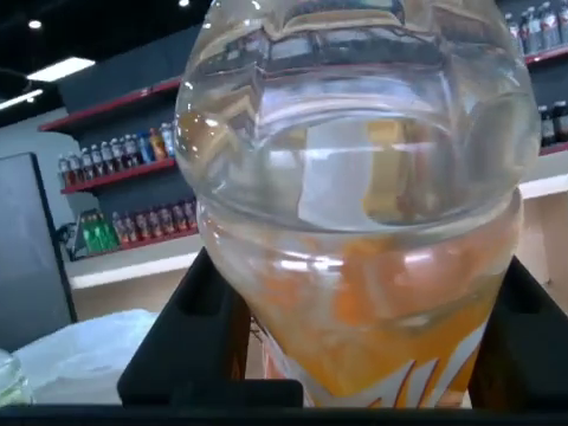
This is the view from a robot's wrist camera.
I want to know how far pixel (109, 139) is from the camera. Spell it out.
Two hundred forty-three centimetres.
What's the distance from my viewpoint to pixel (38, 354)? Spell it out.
Forty-four centimetres.
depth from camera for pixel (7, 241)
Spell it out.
Sixty-five centimetres.
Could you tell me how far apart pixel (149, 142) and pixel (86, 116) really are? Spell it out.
Forty centimetres.
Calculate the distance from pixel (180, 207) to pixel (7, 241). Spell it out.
One hundred sixty-three centimetres.
